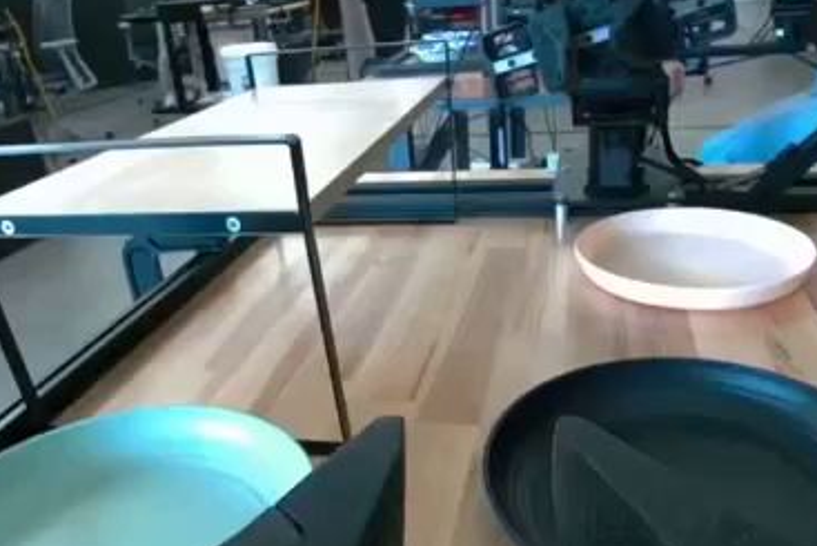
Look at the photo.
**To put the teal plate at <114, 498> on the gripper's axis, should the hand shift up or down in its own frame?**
Down.

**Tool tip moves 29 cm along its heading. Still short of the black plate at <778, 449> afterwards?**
No.

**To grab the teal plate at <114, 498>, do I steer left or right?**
Left.

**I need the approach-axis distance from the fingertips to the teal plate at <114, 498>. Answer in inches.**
9.2 in.

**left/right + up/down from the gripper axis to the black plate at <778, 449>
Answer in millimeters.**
Right: 172 mm / down: 131 mm.

